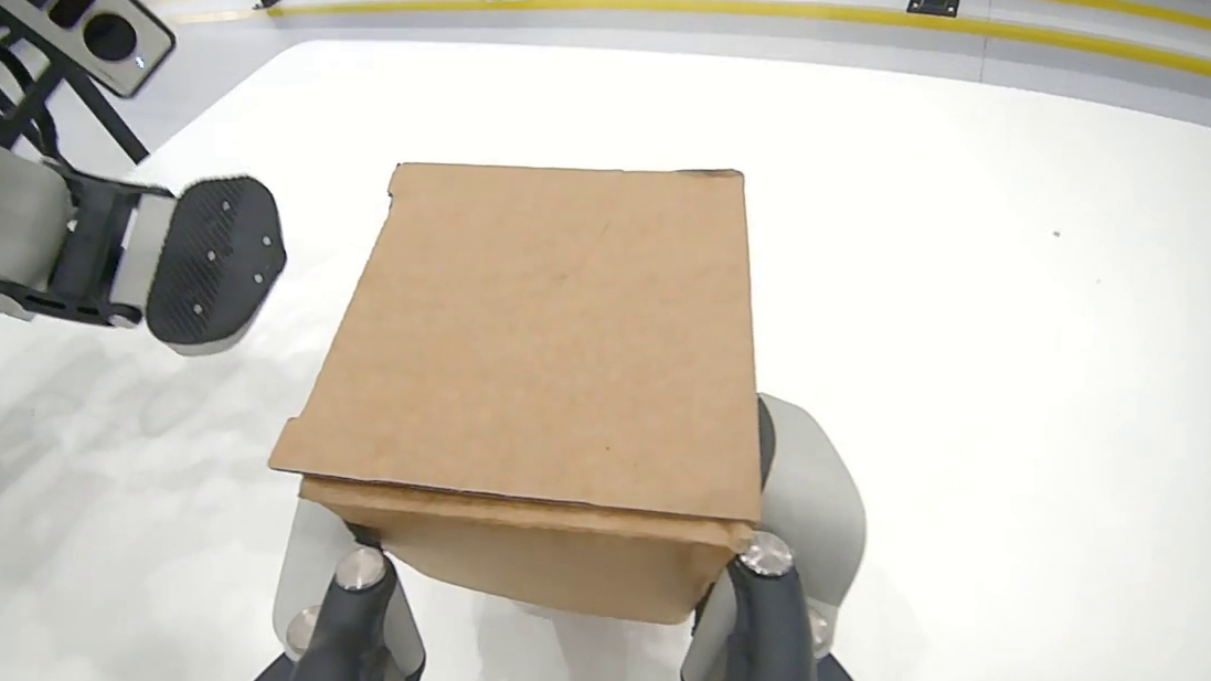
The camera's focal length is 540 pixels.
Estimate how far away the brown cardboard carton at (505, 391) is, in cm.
9.6
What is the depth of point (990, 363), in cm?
21.8
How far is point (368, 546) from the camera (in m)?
0.101
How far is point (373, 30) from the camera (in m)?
1.476
